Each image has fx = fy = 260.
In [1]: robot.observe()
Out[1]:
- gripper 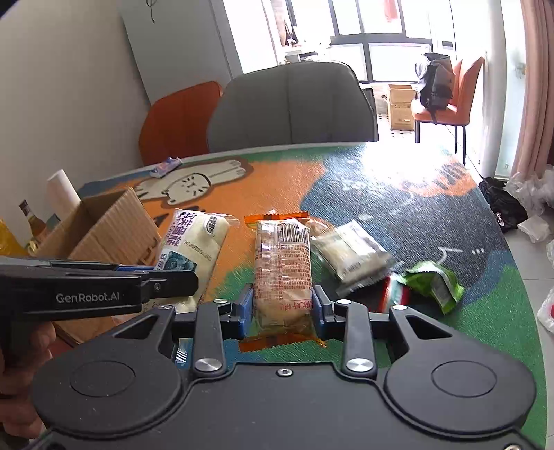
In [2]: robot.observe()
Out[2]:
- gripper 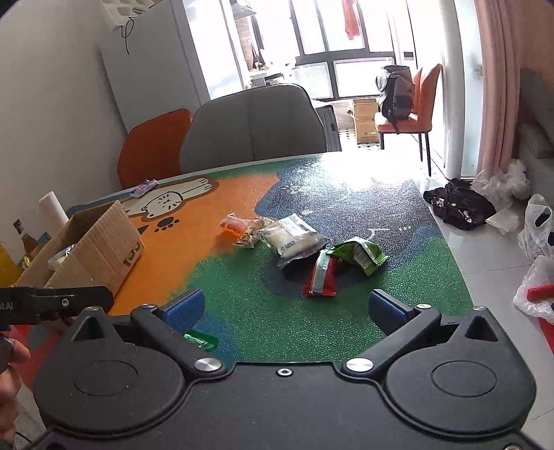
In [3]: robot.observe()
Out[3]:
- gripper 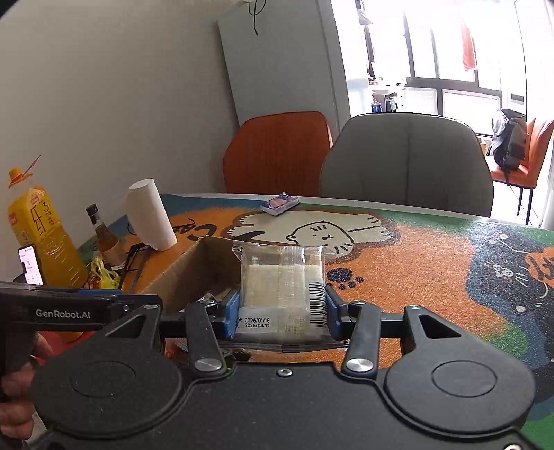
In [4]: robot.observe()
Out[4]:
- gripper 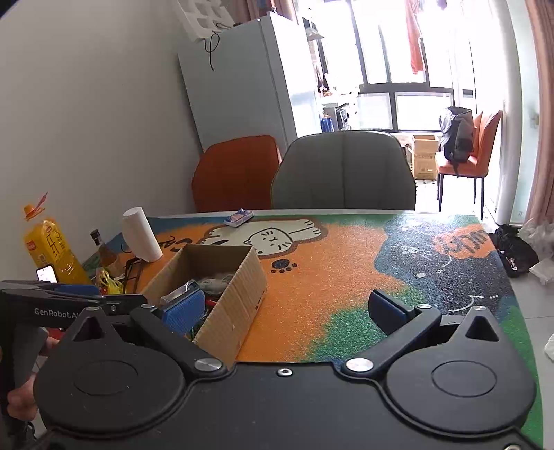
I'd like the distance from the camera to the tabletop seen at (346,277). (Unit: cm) 46.5
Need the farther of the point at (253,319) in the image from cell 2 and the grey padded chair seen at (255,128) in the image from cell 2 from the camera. grey padded chair seen at (255,128) in the image from cell 2
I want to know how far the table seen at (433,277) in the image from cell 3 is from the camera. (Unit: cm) 32.4
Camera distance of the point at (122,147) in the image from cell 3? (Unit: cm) 72.1
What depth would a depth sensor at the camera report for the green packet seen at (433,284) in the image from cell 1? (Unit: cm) 19.8
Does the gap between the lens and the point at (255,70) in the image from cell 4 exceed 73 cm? yes
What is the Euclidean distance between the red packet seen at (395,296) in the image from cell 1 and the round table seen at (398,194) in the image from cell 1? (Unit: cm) 18.5
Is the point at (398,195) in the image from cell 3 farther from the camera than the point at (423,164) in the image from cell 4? no
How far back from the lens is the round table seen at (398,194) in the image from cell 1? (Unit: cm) 34.0
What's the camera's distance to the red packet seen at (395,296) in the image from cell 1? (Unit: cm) 20.5
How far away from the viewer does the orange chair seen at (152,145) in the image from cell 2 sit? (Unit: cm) 100.1
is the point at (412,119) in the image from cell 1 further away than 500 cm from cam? no
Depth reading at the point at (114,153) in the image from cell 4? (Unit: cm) 85.2
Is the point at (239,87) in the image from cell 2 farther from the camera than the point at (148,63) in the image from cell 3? yes
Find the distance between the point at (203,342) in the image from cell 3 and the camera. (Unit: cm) 6.8
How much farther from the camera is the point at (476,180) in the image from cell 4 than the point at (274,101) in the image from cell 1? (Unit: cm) 105.6
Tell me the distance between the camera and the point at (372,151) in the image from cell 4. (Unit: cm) 77.2
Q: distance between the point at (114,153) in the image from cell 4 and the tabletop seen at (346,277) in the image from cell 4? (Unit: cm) 97.6
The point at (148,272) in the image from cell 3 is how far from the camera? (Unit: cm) 44.1
